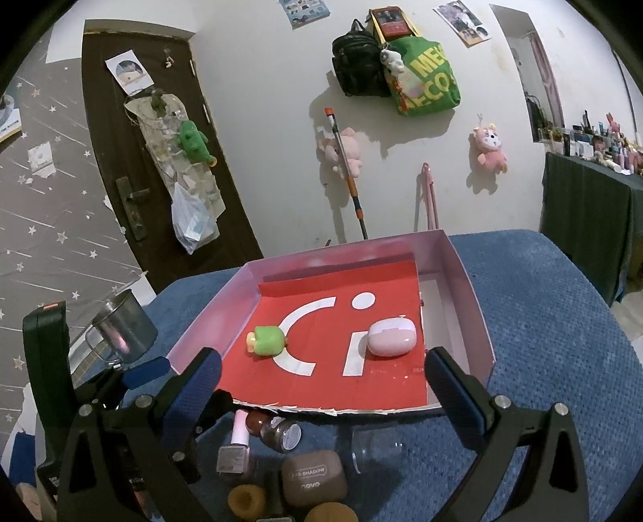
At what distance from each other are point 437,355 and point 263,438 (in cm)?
17.4

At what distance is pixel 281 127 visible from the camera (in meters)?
1.108

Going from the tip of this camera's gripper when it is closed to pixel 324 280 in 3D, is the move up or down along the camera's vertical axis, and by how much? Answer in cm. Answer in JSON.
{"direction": "up", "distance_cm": 3.4}

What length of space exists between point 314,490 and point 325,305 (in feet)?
0.819

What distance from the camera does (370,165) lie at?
3.734 ft

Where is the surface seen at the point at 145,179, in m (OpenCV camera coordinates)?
(-0.714, -0.403, 0.748)

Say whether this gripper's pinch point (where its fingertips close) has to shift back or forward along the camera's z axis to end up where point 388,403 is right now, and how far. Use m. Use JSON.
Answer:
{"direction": "forward", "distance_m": 0.064}

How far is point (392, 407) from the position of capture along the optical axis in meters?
0.189

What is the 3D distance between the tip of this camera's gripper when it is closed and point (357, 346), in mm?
150

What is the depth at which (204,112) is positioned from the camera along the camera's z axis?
106.3 centimetres

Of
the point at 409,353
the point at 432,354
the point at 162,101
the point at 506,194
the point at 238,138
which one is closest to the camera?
the point at 432,354

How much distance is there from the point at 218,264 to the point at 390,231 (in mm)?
931

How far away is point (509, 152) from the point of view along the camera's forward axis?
0.880 meters

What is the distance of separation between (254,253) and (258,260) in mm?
1160

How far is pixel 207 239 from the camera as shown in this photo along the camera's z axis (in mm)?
974

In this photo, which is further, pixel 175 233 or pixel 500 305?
pixel 175 233

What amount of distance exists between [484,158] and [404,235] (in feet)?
3.314

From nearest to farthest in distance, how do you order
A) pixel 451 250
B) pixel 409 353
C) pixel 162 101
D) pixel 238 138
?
pixel 409 353, pixel 451 250, pixel 162 101, pixel 238 138

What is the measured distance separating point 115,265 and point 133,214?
0.234m

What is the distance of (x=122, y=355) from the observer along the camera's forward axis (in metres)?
0.355

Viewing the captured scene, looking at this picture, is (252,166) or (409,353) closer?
(409,353)

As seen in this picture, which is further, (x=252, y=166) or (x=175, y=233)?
(x=252, y=166)

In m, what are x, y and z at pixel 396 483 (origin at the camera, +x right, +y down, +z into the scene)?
(0.055, 0.153, 0.131)

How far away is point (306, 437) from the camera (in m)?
0.187

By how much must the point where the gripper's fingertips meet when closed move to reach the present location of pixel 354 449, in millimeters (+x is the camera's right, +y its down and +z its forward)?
(26, 104, 38)

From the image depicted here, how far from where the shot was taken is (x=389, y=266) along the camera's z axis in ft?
1.097

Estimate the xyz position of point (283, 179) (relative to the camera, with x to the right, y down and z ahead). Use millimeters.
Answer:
(-213, -554, 1281)
